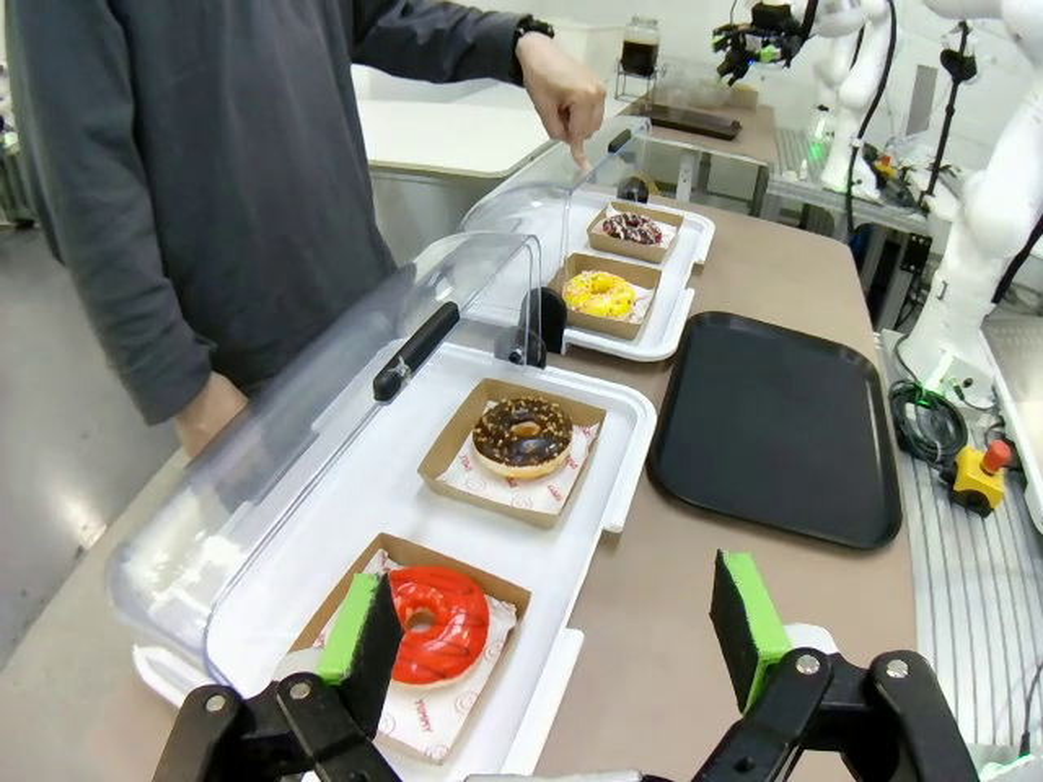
Query: Suppose a radar at the camera lens pinged once. Would the echo off the yellow donut at (603, 294) arrive after the echo off the red donut at (435, 655)?
Result: Yes.
Query: After mirroring the image left-to-right, which would appear higher, the red donut at (435, 655) or the yellow donut at (603, 294)?
Result: The yellow donut.
Query: Under the rule 'ignore the yellow donut at (603, 294) unless it is the farther of it and the red donut at (435, 655) from the lens', is the yellow donut at (603, 294) ignored?
Result: No.
Query: If the photo were rotated 180 degrees, which side of the yellow donut at (603, 294) would the red donut at (435, 655) be on, right or left?
Result: Right.
Query: Were the photo reflected across its vertical midline, where would the black tray at (773, 439) end up, left or right?
Result: Left.
Query: Starting at the yellow donut at (603, 294) in the picture, which horizontal direction leads toward the red donut at (435, 655), right or left?
Result: Left.
